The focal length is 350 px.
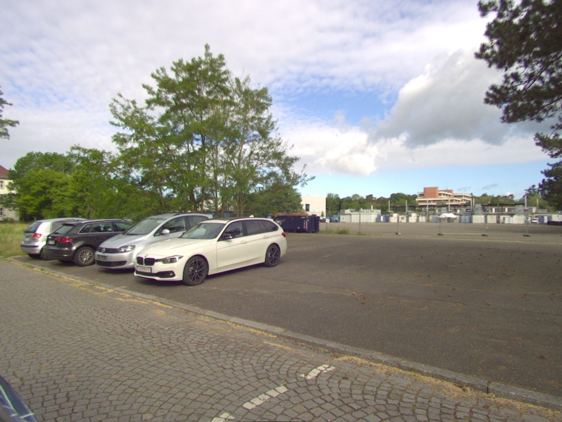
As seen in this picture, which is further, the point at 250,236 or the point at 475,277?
the point at 250,236

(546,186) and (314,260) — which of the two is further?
(546,186)

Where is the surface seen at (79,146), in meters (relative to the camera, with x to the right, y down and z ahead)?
(-10.05, -3.15, 17.37)

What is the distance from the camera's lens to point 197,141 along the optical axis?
20.0 m

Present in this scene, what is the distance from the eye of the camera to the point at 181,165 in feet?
58.9

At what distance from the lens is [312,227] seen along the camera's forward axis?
31.7 metres

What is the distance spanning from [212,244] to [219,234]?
374mm

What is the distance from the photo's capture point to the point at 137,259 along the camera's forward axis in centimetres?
796

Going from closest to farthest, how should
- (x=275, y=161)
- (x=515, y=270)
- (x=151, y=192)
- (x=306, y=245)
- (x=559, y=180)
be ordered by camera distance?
(x=515, y=270), (x=306, y=245), (x=151, y=192), (x=275, y=161), (x=559, y=180)

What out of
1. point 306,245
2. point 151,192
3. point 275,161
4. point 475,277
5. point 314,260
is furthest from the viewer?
point 275,161

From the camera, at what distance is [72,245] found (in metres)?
10.7

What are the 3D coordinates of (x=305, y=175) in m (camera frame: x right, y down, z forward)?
(1.60, -2.25, 22.76)

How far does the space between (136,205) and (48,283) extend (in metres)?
7.92

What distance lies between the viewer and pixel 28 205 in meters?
67.3

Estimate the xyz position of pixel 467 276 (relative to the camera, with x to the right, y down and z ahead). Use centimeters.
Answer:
(433, 147, 821)

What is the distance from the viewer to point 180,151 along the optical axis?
19.6 metres

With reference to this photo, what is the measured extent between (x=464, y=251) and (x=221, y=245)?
8980 mm

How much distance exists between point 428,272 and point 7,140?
76.7 m

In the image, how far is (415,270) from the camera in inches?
352

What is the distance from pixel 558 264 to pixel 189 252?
31.4 feet

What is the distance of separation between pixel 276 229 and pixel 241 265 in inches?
73.9

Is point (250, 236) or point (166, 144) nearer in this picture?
point (250, 236)

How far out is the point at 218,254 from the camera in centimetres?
834
